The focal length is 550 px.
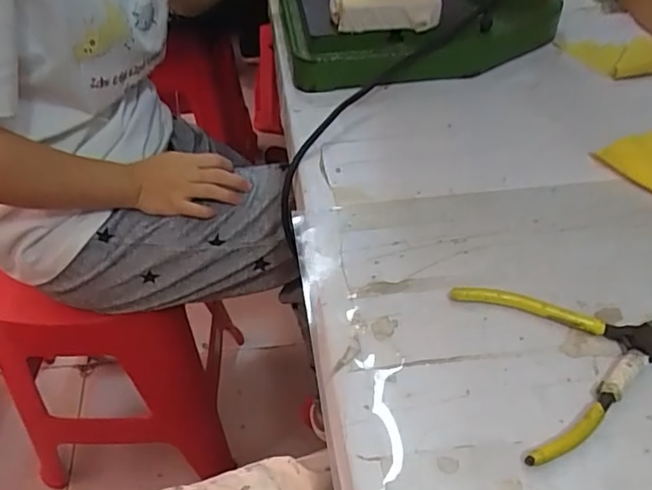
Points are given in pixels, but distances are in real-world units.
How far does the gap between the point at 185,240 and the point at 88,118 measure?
0.16m

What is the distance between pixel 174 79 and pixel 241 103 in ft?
0.92

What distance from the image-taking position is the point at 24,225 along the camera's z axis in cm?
59.4

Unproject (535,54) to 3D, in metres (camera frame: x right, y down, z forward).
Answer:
(0.241, -0.217, 0.675)

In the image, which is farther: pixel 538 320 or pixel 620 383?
pixel 538 320

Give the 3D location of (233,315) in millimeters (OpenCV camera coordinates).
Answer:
(-210, 163, 1234)

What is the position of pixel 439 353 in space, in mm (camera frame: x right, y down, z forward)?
(77, 75, 374)

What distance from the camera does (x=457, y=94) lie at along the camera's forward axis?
0.61 metres

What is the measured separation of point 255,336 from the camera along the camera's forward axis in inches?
49.21

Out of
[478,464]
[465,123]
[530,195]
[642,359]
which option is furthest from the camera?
[465,123]

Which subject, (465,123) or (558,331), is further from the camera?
(465,123)

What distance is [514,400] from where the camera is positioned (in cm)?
35.4

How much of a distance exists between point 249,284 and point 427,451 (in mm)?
433

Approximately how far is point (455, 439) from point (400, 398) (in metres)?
0.04

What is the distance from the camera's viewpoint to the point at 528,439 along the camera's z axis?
0.34 m

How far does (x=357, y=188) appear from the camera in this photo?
19.51 inches

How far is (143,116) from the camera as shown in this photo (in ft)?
2.34

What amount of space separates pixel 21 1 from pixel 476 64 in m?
0.45

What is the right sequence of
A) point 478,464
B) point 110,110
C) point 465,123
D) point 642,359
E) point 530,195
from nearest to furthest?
point 478,464
point 642,359
point 530,195
point 465,123
point 110,110

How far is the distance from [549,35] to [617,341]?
1.464 feet

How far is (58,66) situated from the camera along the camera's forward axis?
51.9cm

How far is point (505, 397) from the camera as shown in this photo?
355 mm

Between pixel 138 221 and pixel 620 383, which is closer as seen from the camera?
pixel 620 383
